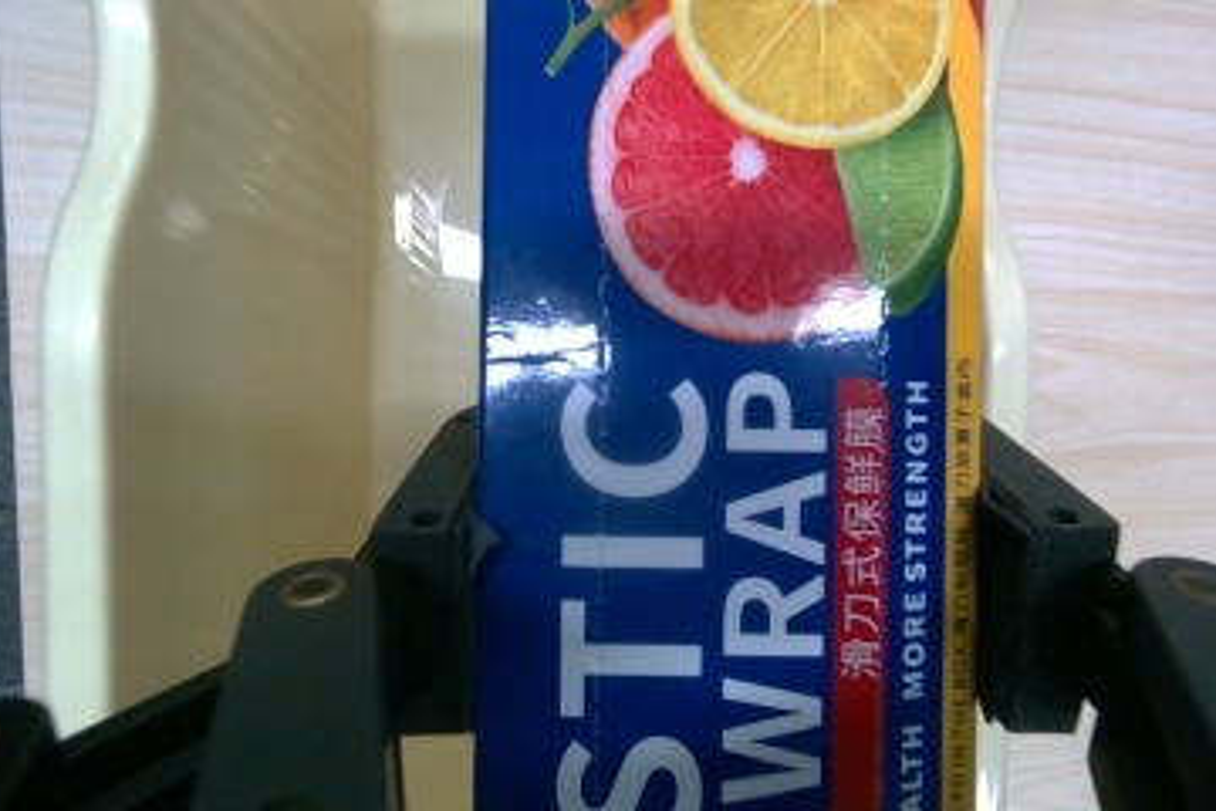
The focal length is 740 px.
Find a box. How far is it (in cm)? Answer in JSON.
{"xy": [731, 420], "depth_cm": 7.8}
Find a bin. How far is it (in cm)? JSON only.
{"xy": [224, 339], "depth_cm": 15.7}
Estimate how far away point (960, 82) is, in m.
0.079
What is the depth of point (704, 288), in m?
0.079
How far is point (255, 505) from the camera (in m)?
0.172
